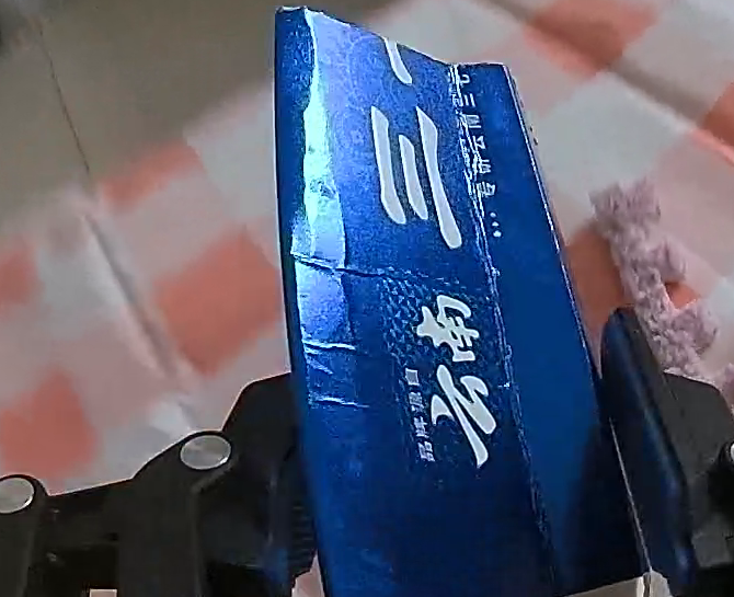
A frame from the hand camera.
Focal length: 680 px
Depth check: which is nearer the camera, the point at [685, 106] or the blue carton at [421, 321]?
the blue carton at [421, 321]

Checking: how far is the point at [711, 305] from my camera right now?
22.8 cm

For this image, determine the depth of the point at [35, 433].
28.7 cm

